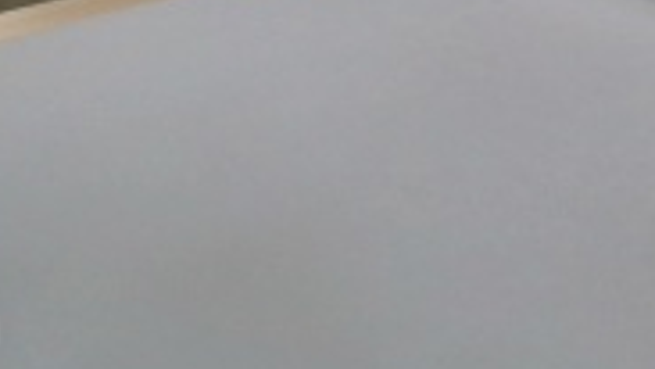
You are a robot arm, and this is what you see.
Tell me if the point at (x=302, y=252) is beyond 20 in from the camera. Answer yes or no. no
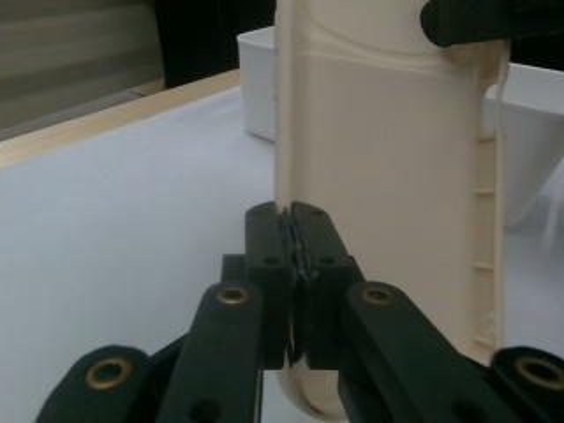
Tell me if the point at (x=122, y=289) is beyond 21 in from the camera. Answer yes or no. no
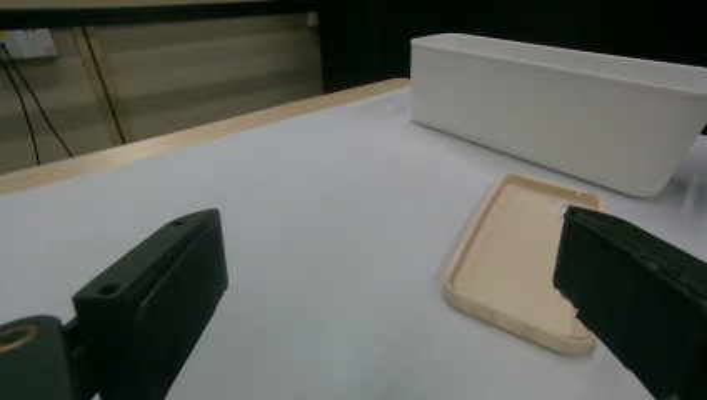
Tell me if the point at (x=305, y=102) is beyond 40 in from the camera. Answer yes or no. no
